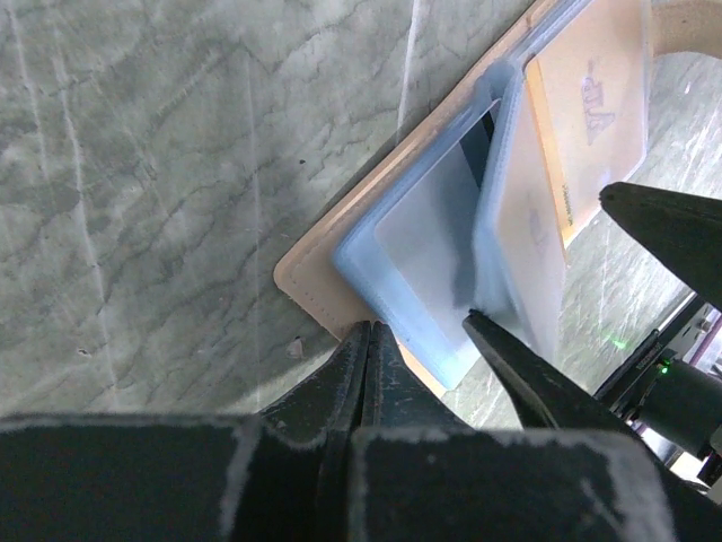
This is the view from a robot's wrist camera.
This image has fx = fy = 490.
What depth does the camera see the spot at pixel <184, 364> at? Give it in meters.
In camera coordinates, the spot at pixel <184, 364> has a depth of 0.121 m.
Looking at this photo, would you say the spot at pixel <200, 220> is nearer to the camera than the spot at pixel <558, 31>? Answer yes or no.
Yes
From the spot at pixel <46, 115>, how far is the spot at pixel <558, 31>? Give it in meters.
As the crow flies, the spot at pixel <46, 115> to the spot at pixel <558, 31> is 0.132 m.
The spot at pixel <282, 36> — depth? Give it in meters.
In this image, the depth of the spot at pixel <282, 36> is roughly 0.100 m.
